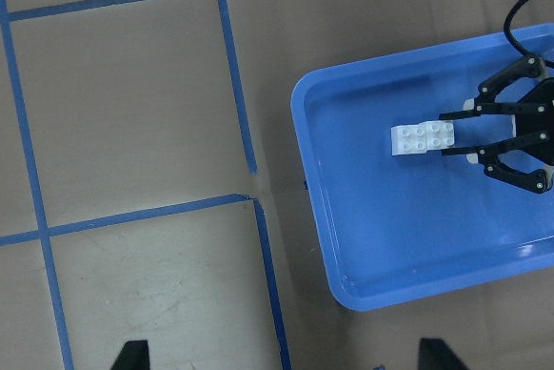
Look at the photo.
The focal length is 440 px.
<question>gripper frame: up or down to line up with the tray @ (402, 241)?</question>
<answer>down</answer>
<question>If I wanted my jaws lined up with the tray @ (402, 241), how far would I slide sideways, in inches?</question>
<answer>6.2 inches to the right</answer>
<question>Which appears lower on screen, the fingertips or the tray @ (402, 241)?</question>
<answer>the fingertips</answer>
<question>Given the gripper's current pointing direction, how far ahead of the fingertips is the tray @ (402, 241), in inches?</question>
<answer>around 13.7 inches</answer>
